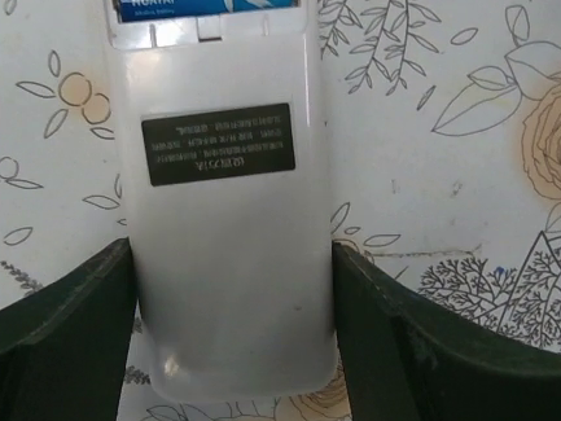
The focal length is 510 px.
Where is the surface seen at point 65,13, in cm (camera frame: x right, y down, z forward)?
(-5.9, -5.4, 13.4)

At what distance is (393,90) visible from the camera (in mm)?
144

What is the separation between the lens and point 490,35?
0.142 m

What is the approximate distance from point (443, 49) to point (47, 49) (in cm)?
11.0

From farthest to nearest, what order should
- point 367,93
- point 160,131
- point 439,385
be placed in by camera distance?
point 367,93
point 160,131
point 439,385

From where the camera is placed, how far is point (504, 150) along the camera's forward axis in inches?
5.91

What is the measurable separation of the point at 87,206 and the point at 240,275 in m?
0.052

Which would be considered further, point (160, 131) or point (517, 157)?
point (517, 157)

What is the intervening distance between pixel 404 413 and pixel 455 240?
0.275ft

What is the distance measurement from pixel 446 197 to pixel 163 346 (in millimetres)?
91

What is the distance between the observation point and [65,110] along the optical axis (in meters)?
0.140

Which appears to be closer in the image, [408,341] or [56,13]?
[408,341]

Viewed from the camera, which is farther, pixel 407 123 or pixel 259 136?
pixel 407 123

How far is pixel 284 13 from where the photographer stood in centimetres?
12.2

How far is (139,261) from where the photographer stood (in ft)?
0.433

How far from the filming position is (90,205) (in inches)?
5.80

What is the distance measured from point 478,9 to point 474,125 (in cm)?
3.1

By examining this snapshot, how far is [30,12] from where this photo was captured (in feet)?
0.436

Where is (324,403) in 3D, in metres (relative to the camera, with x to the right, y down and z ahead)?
(0.014, 0.062, 0.168)

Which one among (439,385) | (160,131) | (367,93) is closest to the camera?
(439,385)

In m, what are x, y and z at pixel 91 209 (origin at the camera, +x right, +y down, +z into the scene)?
(-0.056, 0.000, 0.148)

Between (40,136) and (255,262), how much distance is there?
72 millimetres

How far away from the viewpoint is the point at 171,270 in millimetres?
131
